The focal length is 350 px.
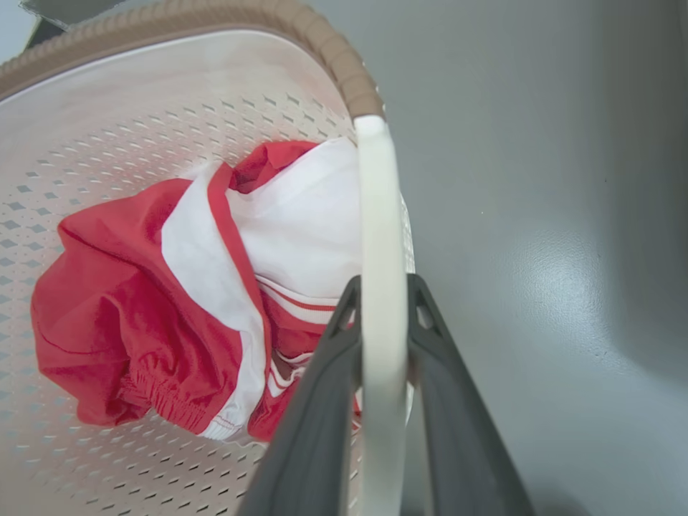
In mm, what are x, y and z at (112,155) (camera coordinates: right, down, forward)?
(-137, -62, 217)

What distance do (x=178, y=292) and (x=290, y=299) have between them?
63mm

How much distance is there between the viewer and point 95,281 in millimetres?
212

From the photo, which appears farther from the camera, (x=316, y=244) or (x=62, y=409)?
(x=62, y=409)

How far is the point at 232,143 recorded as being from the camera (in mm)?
203

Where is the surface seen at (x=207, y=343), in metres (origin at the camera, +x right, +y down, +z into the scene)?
(-0.073, 0.046, 0.197)

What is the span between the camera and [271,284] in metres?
0.193

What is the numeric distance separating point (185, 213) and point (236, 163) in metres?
0.048

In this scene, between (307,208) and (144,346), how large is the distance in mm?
115

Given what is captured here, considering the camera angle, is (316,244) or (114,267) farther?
(114,267)

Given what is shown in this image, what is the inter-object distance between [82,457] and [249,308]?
0.149 m

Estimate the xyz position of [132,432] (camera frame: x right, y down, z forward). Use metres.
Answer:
(-0.131, 0.109, 0.227)

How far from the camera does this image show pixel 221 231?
7.32 inches

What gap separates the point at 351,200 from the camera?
174 millimetres

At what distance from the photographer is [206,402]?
194 mm

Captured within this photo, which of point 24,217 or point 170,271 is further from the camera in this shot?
point 24,217

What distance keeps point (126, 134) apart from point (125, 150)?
15 mm

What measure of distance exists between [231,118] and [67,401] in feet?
0.671

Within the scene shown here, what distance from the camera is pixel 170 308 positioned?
209 millimetres

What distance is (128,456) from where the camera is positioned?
0.727 ft

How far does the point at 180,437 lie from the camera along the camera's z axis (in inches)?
8.84
